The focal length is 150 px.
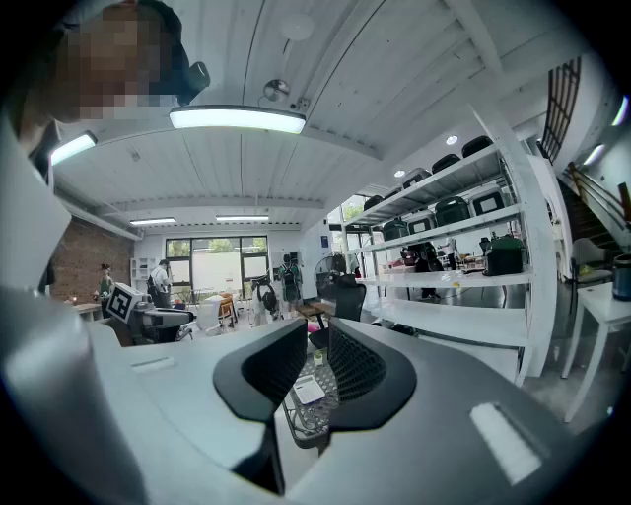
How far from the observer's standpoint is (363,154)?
70.17 inches

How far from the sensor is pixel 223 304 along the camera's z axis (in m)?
2.552

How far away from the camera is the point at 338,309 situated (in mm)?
1855

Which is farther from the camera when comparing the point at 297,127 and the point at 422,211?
the point at 422,211

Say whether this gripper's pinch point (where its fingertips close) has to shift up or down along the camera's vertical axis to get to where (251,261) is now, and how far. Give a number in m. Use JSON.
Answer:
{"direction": "down", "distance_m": 0.458}

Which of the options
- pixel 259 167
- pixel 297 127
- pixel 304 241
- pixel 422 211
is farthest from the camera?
pixel 304 241

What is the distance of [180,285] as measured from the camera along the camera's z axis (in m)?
3.557

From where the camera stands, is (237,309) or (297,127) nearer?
(297,127)

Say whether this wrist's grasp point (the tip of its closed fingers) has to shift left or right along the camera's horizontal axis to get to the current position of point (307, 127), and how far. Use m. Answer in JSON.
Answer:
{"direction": "left", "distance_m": 0.108}

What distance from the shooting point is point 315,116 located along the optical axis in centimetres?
135.5

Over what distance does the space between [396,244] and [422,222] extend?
0.343 metres

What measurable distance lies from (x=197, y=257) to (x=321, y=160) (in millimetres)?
4553

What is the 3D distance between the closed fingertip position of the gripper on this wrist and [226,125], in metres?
1.585

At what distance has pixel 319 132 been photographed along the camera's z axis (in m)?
1.521

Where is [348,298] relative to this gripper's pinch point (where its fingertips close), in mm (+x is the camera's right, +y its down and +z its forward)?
(399, 594, 1663)

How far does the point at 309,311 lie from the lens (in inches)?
144.74

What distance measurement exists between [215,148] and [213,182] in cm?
83.9

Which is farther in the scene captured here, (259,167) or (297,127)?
(259,167)

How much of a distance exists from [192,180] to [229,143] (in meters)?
1.087

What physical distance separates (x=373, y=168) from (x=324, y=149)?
2.823 ft

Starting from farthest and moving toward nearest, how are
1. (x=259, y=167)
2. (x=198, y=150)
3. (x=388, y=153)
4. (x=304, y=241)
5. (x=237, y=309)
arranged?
(x=304, y=241) > (x=237, y=309) > (x=259, y=167) > (x=388, y=153) > (x=198, y=150)

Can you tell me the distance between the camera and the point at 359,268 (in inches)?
230.46

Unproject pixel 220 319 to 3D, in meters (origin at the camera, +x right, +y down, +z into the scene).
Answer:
(-1.934, 1.455, 2.493)

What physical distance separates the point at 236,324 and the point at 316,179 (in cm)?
373.2

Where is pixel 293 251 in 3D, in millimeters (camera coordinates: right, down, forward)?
(-800, 153, 4957)

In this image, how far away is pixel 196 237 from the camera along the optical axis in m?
3.964

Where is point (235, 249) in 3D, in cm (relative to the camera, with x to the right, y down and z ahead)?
(-266.2, 8.5, 447.2)
